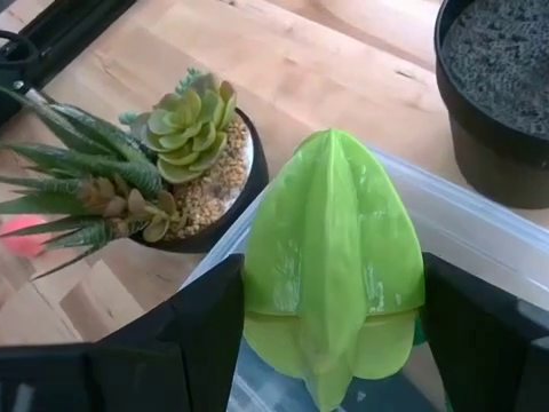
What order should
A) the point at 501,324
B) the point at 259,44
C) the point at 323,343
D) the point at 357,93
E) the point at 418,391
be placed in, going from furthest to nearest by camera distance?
the point at 259,44, the point at 357,93, the point at 418,391, the point at 323,343, the point at 501,324

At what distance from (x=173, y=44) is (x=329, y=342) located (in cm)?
37.0

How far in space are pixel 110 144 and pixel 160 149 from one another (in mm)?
27

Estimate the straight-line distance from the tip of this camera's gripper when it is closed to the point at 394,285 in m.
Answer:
0.021

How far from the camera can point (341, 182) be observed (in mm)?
87

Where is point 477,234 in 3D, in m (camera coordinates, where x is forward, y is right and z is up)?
(0.148, 0.084, -0.012)

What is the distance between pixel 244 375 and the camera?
15.2 cm

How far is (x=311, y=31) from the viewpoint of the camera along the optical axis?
1.077ft

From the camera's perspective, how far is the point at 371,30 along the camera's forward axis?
30.8cm

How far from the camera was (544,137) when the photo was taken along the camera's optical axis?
0.420ft

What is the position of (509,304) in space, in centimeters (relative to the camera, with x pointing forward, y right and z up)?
(6.8, 4.6, -1.9)

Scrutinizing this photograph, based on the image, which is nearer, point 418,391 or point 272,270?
point 272,270

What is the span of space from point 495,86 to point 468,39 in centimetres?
3.1

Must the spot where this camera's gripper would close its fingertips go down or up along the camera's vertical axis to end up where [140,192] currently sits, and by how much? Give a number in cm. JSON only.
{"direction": "up", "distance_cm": 2.5}

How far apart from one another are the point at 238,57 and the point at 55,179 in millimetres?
206

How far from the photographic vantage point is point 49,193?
201 millimetres

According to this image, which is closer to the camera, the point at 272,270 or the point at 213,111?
the point at 272,270

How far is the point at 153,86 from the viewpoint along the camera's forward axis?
360 millimetres

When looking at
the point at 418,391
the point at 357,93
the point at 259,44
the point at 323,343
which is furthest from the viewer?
the point at 259,44

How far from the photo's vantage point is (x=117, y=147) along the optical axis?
19.6cm

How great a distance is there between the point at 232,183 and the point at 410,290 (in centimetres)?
14.0

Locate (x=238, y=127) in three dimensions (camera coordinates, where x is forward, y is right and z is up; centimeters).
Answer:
(22.3, -2.1, 4.7)

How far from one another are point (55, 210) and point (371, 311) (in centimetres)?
17.9

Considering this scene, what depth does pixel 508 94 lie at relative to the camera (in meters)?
0.157

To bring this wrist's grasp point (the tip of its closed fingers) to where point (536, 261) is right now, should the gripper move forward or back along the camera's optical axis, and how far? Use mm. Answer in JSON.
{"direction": "forward", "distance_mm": 26}

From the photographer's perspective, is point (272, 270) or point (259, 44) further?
point (259, 44)

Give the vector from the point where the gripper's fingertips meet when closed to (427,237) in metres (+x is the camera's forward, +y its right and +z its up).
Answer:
(0.063, 0.054, 0.004)
